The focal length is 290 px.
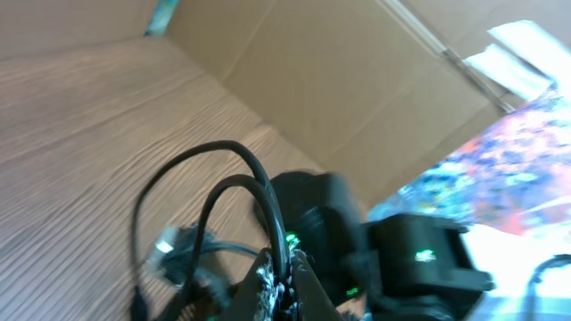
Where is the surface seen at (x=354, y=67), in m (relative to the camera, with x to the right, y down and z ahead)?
(0.170, -0.235, 0.724)

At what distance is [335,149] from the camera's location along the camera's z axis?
2.751 ft

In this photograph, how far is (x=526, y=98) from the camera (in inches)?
25.87

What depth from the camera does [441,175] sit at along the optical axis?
834 millimetres

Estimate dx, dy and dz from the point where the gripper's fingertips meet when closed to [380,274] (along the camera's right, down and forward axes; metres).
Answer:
(0.069, 0.048, 0.113)

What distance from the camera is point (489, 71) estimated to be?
65.2cm

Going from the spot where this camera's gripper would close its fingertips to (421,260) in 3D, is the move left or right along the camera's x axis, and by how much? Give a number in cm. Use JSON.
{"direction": "right", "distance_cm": 9.5}

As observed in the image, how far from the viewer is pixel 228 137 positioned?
2.314 feet

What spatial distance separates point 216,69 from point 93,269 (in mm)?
612

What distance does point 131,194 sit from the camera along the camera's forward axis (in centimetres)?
45.9

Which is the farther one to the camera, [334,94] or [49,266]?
[334,94]

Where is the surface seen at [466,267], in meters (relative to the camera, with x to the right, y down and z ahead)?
(0.126, 0.075, 0.201)

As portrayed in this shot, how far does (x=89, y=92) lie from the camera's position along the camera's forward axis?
0.536 meters

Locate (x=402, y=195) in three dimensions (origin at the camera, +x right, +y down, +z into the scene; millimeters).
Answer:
(361, 108, 897)

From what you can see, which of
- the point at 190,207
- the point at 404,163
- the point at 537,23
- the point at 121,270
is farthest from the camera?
the point at 404,163

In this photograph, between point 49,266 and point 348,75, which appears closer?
point 49,266

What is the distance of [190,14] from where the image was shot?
77.4cm

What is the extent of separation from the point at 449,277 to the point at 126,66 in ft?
2.335

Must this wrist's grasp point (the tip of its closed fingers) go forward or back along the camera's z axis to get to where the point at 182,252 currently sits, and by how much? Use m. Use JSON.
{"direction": "forward", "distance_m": 0.117}

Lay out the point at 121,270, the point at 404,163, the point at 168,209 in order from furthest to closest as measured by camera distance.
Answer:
the point at 404,163, the point at 168,209, the point at 121,270

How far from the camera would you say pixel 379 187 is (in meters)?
0.857

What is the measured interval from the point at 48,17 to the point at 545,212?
1.220 metres

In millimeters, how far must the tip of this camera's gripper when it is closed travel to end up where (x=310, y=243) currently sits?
108

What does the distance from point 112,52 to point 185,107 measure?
198 millimetres

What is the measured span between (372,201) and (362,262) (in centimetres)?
71.6

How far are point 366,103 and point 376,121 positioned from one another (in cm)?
5.6

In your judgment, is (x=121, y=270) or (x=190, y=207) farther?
(x=190, y=207)
